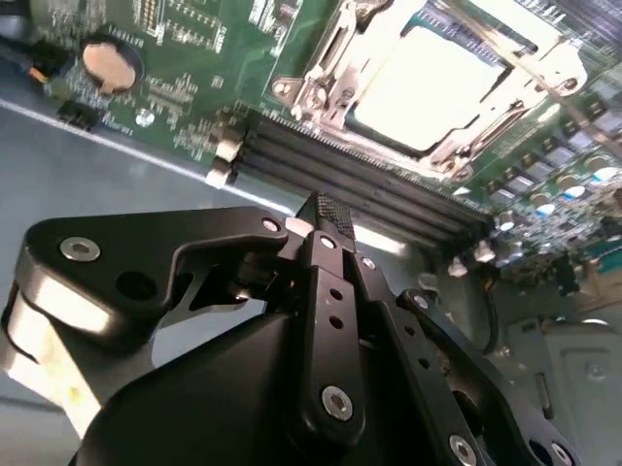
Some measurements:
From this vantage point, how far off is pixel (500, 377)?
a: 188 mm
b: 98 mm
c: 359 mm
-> b
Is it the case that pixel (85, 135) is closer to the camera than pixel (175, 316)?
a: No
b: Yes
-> a
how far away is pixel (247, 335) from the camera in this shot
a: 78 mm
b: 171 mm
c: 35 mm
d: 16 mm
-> a
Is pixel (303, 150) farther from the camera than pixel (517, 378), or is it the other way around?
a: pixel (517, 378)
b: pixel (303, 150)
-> a
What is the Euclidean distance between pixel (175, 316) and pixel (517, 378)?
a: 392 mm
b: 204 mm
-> b
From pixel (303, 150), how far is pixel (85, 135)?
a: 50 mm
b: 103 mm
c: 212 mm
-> b
